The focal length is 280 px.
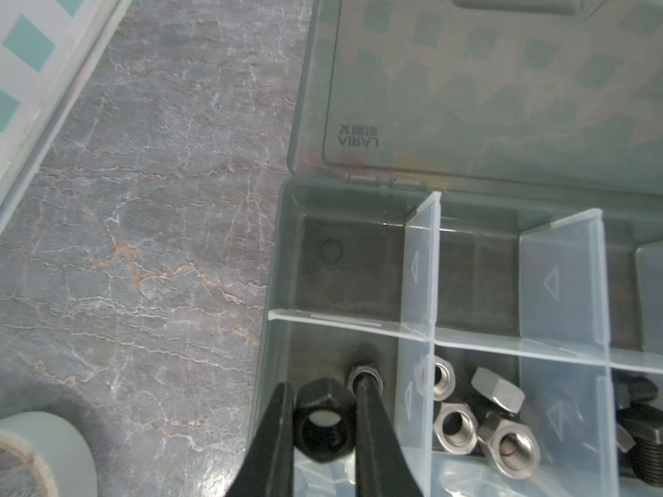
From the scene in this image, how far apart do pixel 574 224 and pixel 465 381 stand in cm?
9.9

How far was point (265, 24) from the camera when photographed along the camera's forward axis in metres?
0.21

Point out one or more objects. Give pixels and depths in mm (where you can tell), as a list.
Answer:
- black nut [323, 425]: 82 mm
- grey table [136, 237]: 186 mm
- smoky lid [524, 85]: 200 mm
- organizer box [275, 257]

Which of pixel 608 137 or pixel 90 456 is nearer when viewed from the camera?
pixel 90 456

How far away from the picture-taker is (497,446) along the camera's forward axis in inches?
5.75

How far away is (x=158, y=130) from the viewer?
0.20 m

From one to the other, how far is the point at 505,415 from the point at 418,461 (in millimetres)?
64

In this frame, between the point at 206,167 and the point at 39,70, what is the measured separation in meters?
0.21

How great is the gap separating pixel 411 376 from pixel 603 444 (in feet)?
0.25

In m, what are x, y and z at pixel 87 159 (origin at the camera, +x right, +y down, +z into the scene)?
(-0.178, -0.061, 0.195)

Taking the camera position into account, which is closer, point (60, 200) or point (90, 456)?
point (90, 456)

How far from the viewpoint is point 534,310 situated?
163 mm

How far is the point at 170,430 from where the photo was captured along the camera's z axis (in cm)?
16.9

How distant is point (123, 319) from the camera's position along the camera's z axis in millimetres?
178

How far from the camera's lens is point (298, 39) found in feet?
0.69

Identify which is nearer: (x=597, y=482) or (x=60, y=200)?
(x=597, y=482)

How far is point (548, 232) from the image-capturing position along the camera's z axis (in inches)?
6.16

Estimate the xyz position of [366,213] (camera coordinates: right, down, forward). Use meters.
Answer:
(0.022, -0.021, 0.175)
